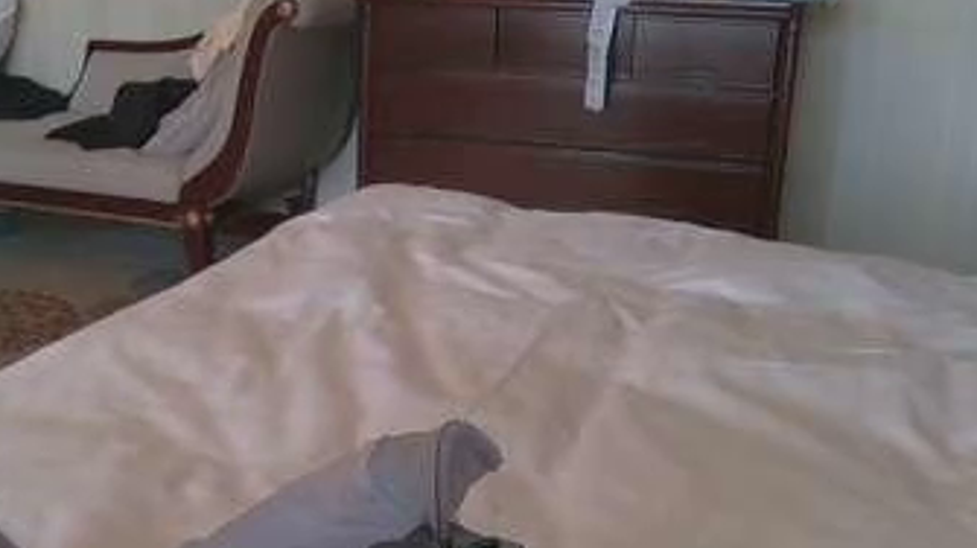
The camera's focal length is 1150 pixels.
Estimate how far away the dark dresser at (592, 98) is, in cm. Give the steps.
Real span ≈ 113.7 cm
Edge pixels: (365, 71), (787, 122)
Span in pixels = sqrt((787 - 365)^2 + (122 - 71)^2) = 425 px
Depth = focal length * real span / span in pixels = 1150 * 113.7 / 425 = 307.7 cm
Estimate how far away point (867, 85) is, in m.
3.21
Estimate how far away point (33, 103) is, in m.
4.00
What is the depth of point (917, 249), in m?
3.26
